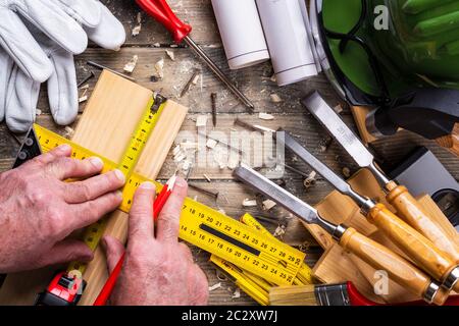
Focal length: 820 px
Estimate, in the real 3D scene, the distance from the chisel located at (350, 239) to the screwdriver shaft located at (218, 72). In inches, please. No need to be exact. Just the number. 8
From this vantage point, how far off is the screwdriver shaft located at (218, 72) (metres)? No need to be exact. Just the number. 0.81
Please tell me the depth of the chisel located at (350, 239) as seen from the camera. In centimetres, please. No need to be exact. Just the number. 74
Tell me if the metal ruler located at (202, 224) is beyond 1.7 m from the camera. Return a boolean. False
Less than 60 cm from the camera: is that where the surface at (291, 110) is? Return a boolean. False
